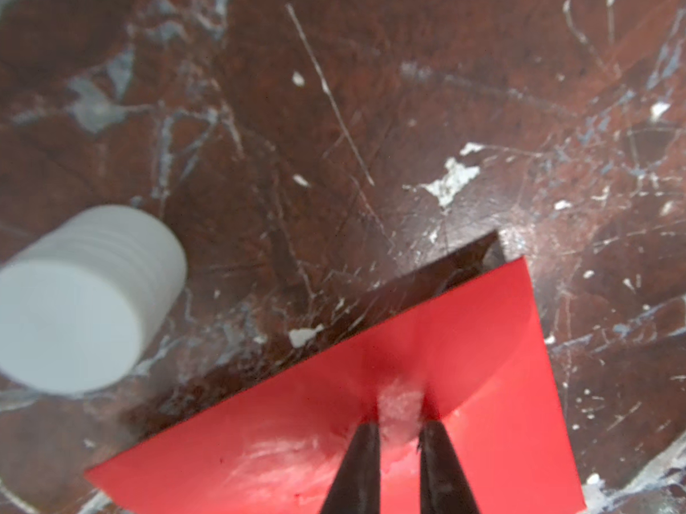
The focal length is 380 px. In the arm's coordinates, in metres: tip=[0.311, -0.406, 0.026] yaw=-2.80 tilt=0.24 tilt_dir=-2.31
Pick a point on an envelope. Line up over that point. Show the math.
Envelope: at (305, 453)
Where the gripper would land: (395, 421)
Error right in the picture ≈ -0.023 m
Error up in the picture ≈ -0.006 m
Picture right, in the arm's axes = (cos(yaw), sin(yaw)) = (cos(-2.80), sin(-2.80)) = (-0.942, -0.335)
Picture up, in the arm's axes = (-sin(yaw), cos(yaw)) = (0.335, -0.942)
Move = error right × picture right + error up × picture up = -0.023 × (-0.942, -0.335) + (-0.006) × (0.335, -0.942) = (0.020, 0.013) m
Target = tip + move = (0.311, -0.406) + (0.020, 0.013) = (0.331, -0.393) m
Length of the move = √(0.020² + 0.013²) = 0.024 m
Already lined up (within 0.02 m)? 0.024 ≥ 0.02, so no
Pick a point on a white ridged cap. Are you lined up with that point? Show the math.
White ridged cap: at (76, 300)
Where the gripper would land: (395, 421)
Error right in the picture ≈ -0.052 m
Error up in the picture ≈ 0.051 m
Picture right, in the arm's axes = (cos(yaw), sin(yaw)) = (cos(-2.80), sin(-2.80)) = (-0.942, -0.335)
Picture up, in the arm's axes = (-sin(yaw), cos(yaw)) = (0.335, -0.942)
Move = error right × picture right + error up × picture up = -0.052 × (-0.942, -0.335) + 0.051 × (0.335, -0.942) = (0.066, -0.031) m
Target = tip + move = (0.311, -0.406) + (0.066, -0.031) = (0.377, -0.437) m
Length of the move = √(0.066² + (-0.031)²) = 0.073 m
Lined up (within 0.02 m)? 0.073 ≥ 0.02, so no
